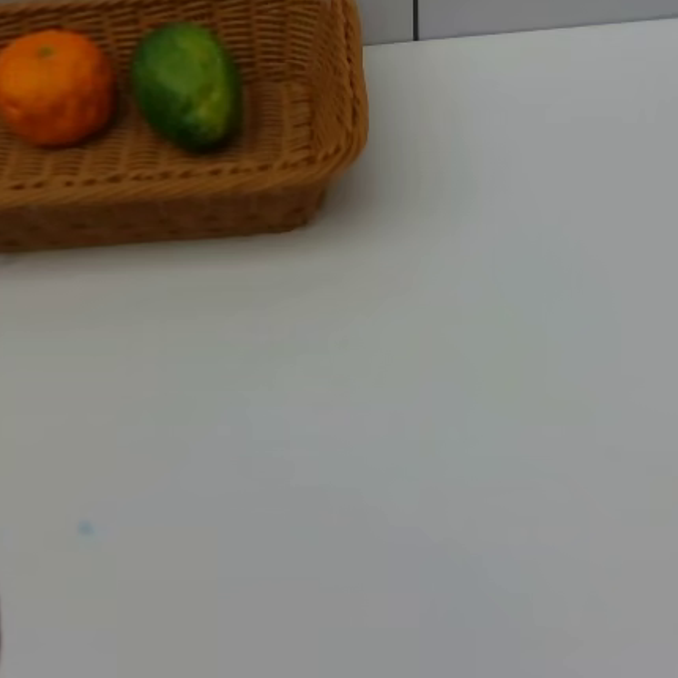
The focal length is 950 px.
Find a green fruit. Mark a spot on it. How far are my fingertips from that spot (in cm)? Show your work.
Where the fingertips would meet: pixel (352, 549), depth ~ 12.0 cm
Green fruit: pixel (188, 84), depth ~ 55.6 cm
Forward = object depth - fingertip depth = 55.6 - 12.0 = 43.6 cm
Right of the fingertips ~ -7.8 cm
Down from the fingertips ~ -16.0 cm
Total distance = sqrt(forward**2 + right**2 + down**2) = sqrt(43.6**2 + (-7.8)**2 + (-16.0)**2) = 47.1 cm
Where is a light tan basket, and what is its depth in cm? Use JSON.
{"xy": [100, 189], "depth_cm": 47.2}
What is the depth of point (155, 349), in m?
0.484
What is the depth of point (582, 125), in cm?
58.4
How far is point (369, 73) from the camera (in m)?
0.643
